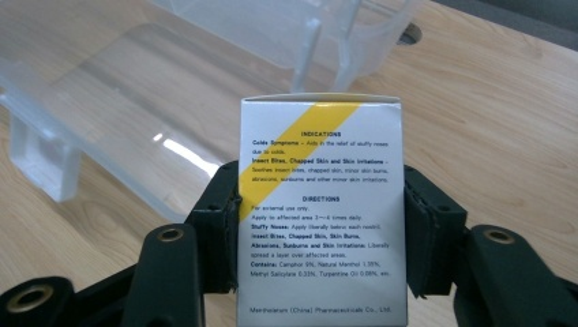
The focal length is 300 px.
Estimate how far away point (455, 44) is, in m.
0.365
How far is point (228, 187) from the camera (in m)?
0.084
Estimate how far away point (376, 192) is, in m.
0.082
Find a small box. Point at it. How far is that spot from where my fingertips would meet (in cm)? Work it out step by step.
Where the fingertips would meet: at (311, 180), depth ≈ 11.2 cm
Small box: at (322, 235), depth ≈ 8.0 cm
Ahead = object depth - fingertip depth = 8.0 - 11.2 = -3.2 cm
Right of the fingertips ≈ 0.0 cm
Down from the fingertips ≈ 1.3 cm
Distance = √(ahead² + right² + down²) = √((-3.2)² + 0.0² + 1.3²) = 3.5 cm
